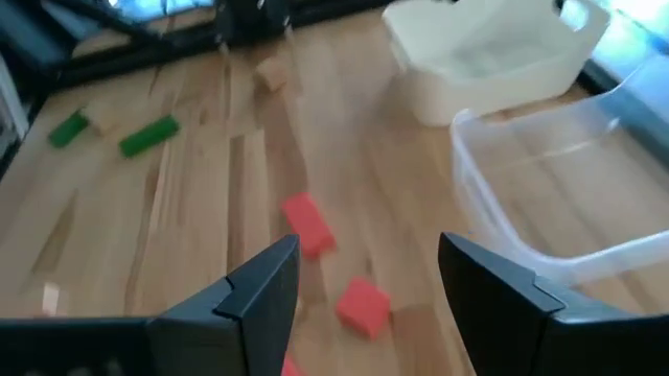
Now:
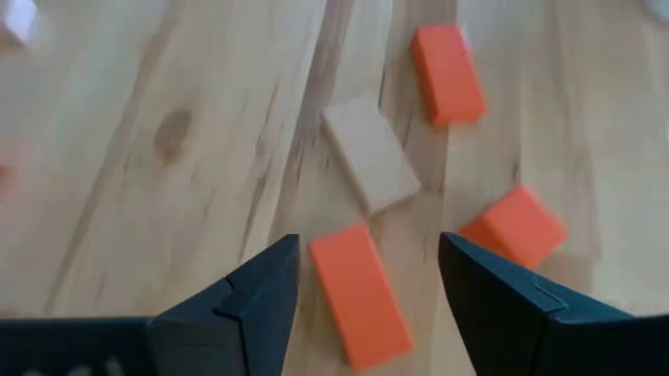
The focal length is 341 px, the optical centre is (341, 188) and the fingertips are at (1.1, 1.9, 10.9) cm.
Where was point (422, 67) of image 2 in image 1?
[290, 225]
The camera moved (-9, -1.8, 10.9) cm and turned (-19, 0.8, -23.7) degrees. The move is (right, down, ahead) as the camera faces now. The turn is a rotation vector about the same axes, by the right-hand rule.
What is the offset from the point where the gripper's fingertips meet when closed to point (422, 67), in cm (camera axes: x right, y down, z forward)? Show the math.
Match in image 1: (290, 225)
Lens distortion: small
With the camera's turn undone = (290, 225) rotated by (19, -0.8, 23.7) degrees = (296, 88)
Disparity in x = 296 - 422 = -126 px
Pixels from centre = 296 - 341 = -45 px
Depth = (focal length · move right - pixels from centre · move ahead) / disparity = (341 · (-9) - (-45) · 10.9) / (-126) = (-3069 - (-490.5)) / (-126) = -2578.5 / (-126) = 20.5 cm
Right of the camera = (x - centre x) · depth / focal length = (422 - 341) · 20.5 / 341 = 4.9 cm
Down from the camera = (y - centre y) · depth / focal length = (67 - 188) · 20.5 / 341 = -7.3 cm
Offset = (right, down, depth) - fingertips = (4.9, -7.3, 20.5) - (1.1, 1.9, 10.9) = (3.8, -9.2, 9.6) cm
If I closed now, would that point be between the fingertips? no
